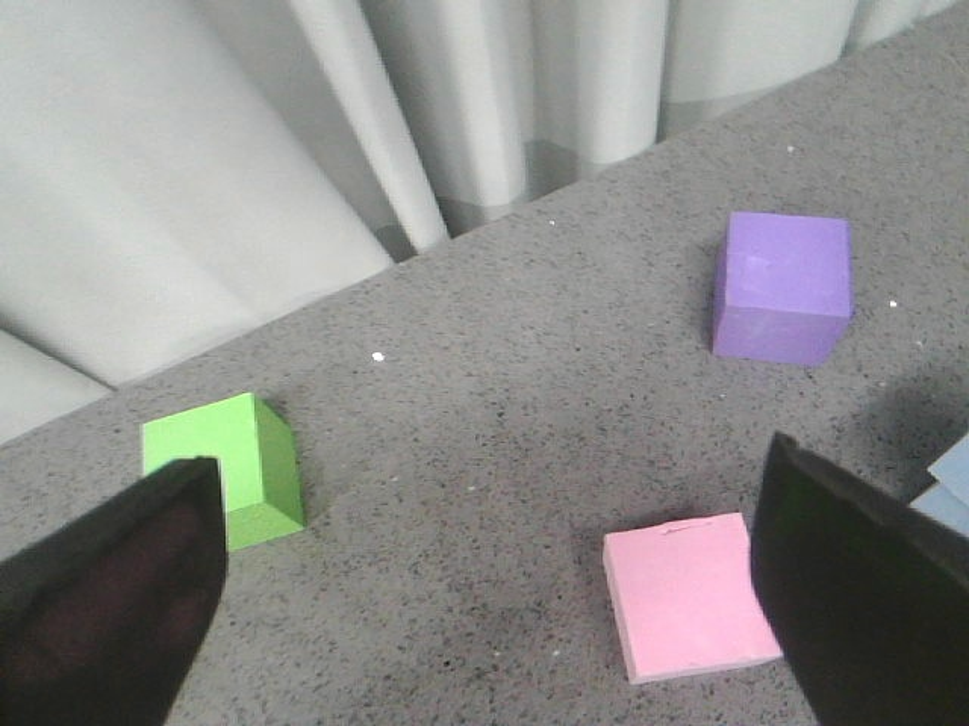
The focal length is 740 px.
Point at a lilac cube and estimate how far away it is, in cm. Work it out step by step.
Location: (782, 303)
Edge pixels: (779, 361), (790, 216)
Span in pixels = √((790 - 779)² + (361 - 216)²) = 145 px
Physical span ≈ 8.0 cm
Depth = focal length · physical span / span in pixels = 740 · 8.0 / 145 = 40.8 cm
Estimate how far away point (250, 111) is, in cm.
35.1
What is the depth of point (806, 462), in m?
0.089
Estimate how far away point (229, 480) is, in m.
0.366
